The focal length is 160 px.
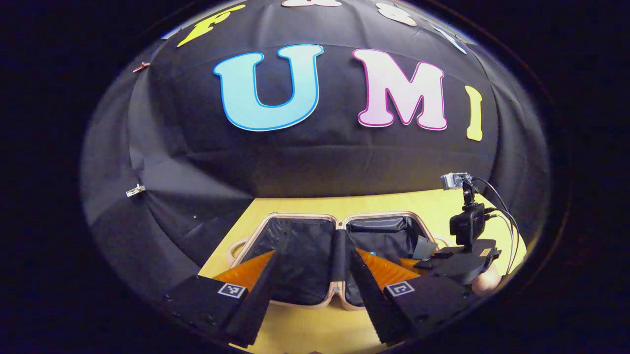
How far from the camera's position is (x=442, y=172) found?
52.1cm

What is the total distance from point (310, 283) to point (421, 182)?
60.2 cm

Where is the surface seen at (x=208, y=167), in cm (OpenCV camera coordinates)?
(-40.2, -5.2, 50.5)

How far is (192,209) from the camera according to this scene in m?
0.530

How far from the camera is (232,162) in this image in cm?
50.5

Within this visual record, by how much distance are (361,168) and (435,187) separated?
417 millimetres

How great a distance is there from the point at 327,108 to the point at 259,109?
0.189 meters

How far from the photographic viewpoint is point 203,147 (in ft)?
1.460

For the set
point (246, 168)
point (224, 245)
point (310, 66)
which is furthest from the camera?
point (246, 168)

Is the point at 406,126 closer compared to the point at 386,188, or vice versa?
the point at 406,126

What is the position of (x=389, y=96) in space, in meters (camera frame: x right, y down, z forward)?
(0.220, -0.276, 0.362)

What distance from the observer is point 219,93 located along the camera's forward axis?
0.339m

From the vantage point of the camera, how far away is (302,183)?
1.955 ft

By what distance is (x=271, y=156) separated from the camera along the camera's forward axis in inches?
19.50

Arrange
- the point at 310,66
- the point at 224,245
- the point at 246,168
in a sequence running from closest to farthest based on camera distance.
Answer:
the point at 310,66 → the point at 224,245 → the point at 246,168

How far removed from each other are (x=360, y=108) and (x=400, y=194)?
0.459m

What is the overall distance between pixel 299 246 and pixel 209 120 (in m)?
0.504

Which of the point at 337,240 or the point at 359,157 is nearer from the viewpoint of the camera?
the point at 337,240

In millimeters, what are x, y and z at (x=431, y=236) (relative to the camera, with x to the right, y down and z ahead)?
(291, 161, 287)

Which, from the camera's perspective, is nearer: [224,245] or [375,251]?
[375,251]

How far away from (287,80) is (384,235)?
0.561 metres

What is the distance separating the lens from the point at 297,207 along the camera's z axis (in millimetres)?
615

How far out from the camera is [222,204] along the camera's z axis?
617mm
